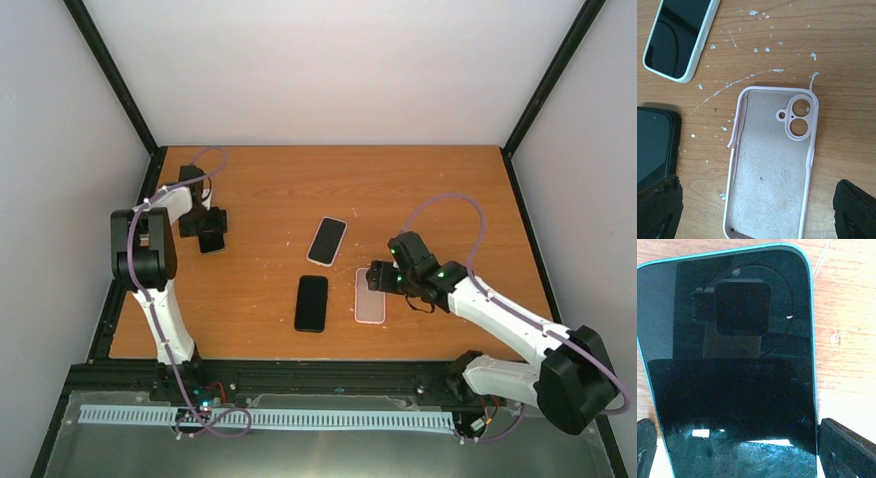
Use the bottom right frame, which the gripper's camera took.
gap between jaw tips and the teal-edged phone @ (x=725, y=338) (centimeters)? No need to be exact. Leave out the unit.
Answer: 5
